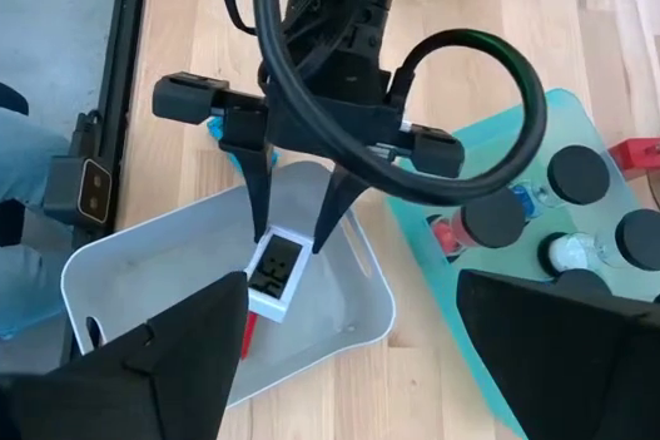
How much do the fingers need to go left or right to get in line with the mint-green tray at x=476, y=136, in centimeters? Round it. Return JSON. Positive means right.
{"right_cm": 13}
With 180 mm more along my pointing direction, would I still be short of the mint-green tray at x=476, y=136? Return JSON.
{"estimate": true}
